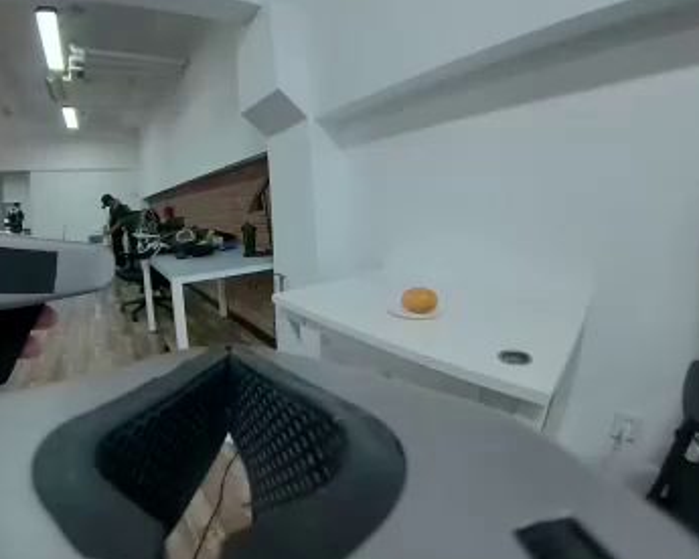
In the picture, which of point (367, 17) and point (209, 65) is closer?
point (367, 17)

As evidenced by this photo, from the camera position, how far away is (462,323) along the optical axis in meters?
0.82

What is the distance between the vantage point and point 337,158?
4.911ft

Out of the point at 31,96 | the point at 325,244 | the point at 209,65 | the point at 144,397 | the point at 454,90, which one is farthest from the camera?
the point at 31,96

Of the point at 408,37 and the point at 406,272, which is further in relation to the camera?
the point at 406,272

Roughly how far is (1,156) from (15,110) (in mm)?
927

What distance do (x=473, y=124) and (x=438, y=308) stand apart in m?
0.66

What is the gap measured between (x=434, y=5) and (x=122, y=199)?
5.64 metres

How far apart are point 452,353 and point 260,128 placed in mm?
1517

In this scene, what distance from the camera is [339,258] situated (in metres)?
1.59

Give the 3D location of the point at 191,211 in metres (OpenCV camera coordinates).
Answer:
(-1.898, -0.775, 3.320)

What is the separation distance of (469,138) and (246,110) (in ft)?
3.76

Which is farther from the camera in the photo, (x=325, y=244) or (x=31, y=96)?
(x=31, y=96)

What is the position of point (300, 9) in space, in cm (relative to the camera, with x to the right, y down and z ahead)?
(-15.3, -139.2, 120.2)

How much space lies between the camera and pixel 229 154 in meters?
2.12

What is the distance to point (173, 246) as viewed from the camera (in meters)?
1.91

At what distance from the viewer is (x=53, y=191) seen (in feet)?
11.31

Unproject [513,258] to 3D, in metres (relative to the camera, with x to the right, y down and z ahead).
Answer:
(0.562, -0.051, 1.077)

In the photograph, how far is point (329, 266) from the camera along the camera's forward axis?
1.55 metres

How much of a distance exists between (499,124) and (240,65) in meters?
1.39

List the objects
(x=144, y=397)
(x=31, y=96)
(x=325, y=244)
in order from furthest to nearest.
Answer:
(x=31, y=96)
(x=325, y=244)
(x=144, y=397)

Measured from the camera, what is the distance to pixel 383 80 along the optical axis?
105.0 centimetres

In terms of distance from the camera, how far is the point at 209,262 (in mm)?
1759
